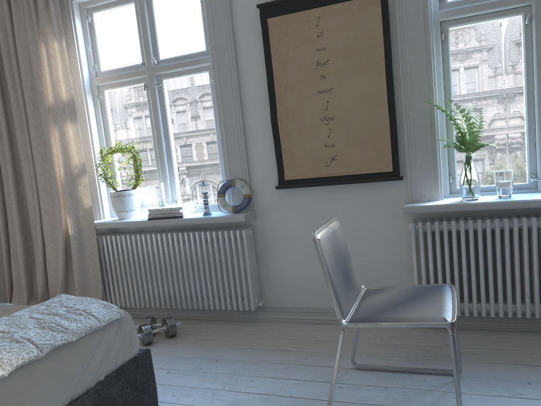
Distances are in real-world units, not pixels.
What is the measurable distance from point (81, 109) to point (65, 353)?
230 cm

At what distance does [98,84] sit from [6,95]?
674mm

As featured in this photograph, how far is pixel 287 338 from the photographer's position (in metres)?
2.85

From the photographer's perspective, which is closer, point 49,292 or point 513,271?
point 513,271

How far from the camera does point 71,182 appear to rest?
10.9 feet

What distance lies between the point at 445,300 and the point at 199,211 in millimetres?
1925

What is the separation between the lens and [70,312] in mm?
1841

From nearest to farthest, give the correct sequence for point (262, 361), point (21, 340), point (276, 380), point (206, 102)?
1. point (21, 340)
2. point (276, 380)
3. point (262, 361)
4. point (206, 102)

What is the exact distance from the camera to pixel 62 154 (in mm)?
3289

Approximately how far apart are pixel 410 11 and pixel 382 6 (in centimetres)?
16

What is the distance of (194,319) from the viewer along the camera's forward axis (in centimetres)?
336

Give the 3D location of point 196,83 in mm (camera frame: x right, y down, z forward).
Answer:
(-513, -892, 3259)

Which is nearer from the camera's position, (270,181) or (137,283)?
(270,181)

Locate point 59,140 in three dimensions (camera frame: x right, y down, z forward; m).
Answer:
(-1.47, -0.50, 3.28)

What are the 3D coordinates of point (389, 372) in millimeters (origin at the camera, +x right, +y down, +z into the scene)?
(583, 789, 2291)

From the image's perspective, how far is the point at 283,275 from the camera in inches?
123

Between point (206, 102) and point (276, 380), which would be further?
point (206, 102)

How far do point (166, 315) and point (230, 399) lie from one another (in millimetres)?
1388

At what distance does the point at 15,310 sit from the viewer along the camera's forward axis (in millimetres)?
2133

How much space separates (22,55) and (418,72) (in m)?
2.67

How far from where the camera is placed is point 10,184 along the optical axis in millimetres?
3433

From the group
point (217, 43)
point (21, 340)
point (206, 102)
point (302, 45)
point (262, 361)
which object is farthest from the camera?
point (206, 102)

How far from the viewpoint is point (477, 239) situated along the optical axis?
2.63 metres
